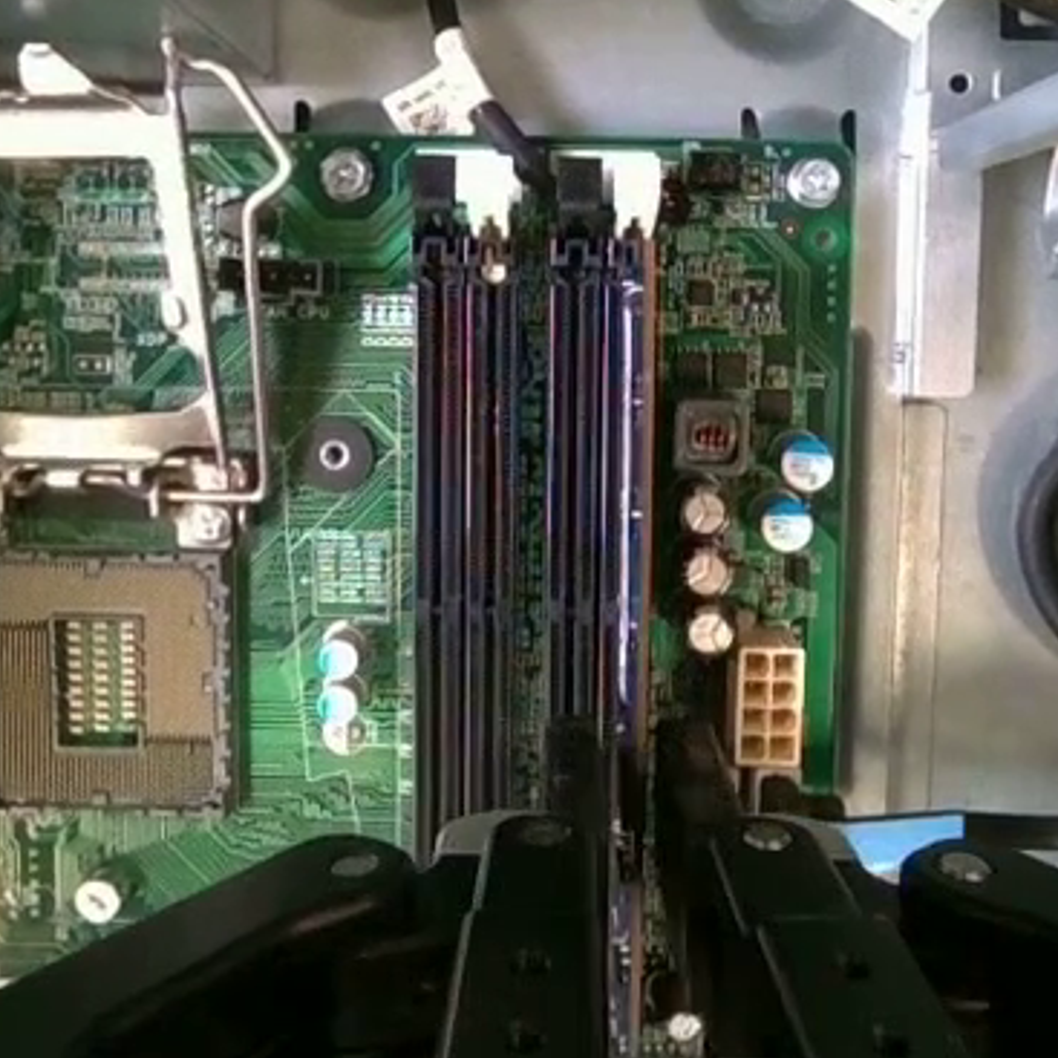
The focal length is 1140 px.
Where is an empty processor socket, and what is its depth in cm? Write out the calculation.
Position in the image: (90, 678)
Edges: (100, 560), (100, 805)
Span in the image = 805 - 560 = 245 px
Actual span ≈ 4.0 cm
Distance = focal length · actual span / span in the image = 1140 · 4.0 / 245 = 18.6 cm
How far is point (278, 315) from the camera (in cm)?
17.8
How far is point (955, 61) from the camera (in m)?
0.180
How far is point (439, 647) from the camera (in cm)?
17.7
